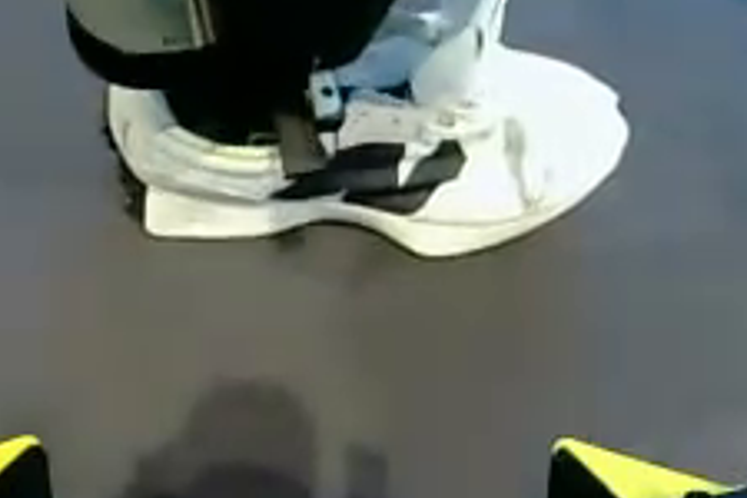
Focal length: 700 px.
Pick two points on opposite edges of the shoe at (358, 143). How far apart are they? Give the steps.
True span: about 24.1 cm
Opposite edges: (153, 235), (547, 60)
Span in pixels = sqrt((547 - 153)^2 + (235 - 60)^2) = 431 px
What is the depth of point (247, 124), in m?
0.338
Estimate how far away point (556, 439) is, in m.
0.353
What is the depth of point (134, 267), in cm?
37.9
